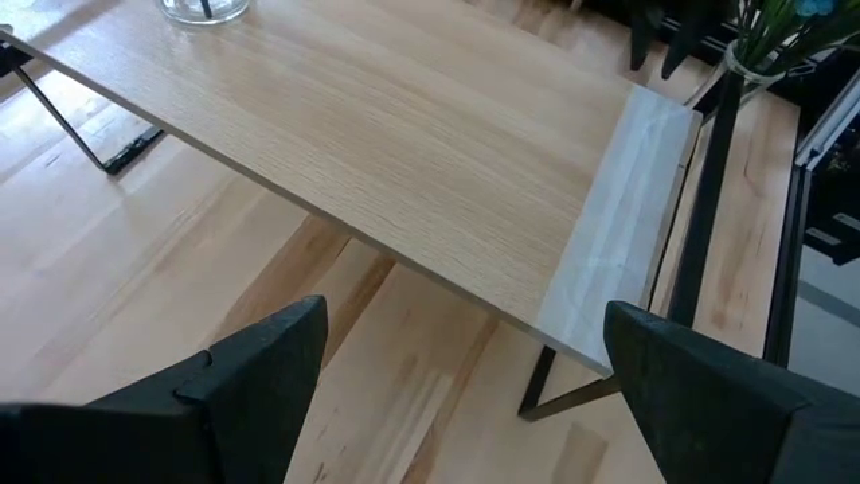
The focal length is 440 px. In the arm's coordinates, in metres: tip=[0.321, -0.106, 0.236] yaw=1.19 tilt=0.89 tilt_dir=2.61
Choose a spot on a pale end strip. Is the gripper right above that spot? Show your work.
Pale end strip: pixel (618, 230)
Going straight down, the gripper lands at: (389, 436)
Error right in the picture ≈ 0.105 m
Error up in the picture ≈ 0.086 m
Picture right, in the arm's axes = (cos(yaw), sin(yaw)) = (cos(1.19), sin(1.19)) = (0.372, 0.928)
Picture up, in the arm's axes = (-sin(yaw), cos(yaw)) = (-0.928, 0.372)
Move = error right · picture right + error up · picture up = 0.105 · (0.372, 0.928) + 0.086 · (-0.928, 0.372) = (-0.041, 0.129) m
Target = tip + move = (0.321, -0.106) + (-0.041, 0.129) = (0.280, 0.023) m
Distance to move = √((-0.041)² + 0.129²) = 0.135 m
Lined up (within 0.02 m)? 0.135 ≥ 0.02, so no
